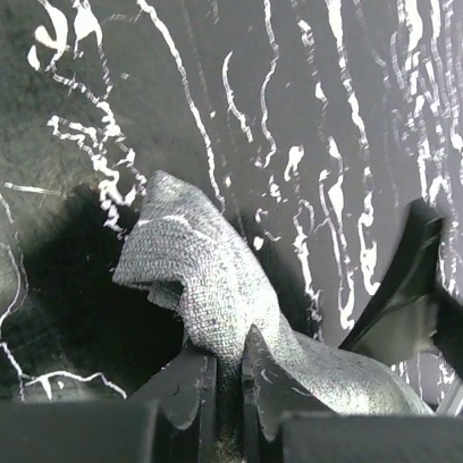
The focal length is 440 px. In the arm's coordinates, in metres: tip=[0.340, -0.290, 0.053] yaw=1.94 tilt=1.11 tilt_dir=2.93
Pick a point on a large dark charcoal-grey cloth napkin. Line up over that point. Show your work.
Large dark charcoal-grey cloth napkin: pixel (184, 254)
Where the gripper would land: (156, 322)
Error right in the picture ≈ -0.030 m (as if seen from straight overhead; perspective puts the point's pixel right of the landing spot)
Error up in the picture ≈ 0.025 m
Picture right, in the arm's axes = (cos(yaw), sin(yaw)) = (cos(1.94), sin(1.94)) = (-0.361, 0.933)
Picture up, in the arm's axes = (-sin(yaw), cos(yaw)) = (-0.933, -0.361)
Move = error right × picture right + error up × picture up = -0.030 × (-0.361, 0.933) + 0.025 × (-0.933, -0.361) = (-0.012, -0.037) m
Target = tip + move = (0.340, -0.290) + (-0.012, -0.037) = (0.328, -0.327) m
Length of the move = √((-0.012)² + (-0.037)²) = 0.039 m
Lined up before the move (within 0.02 m)? 0.039 ≥ 0.02, so no
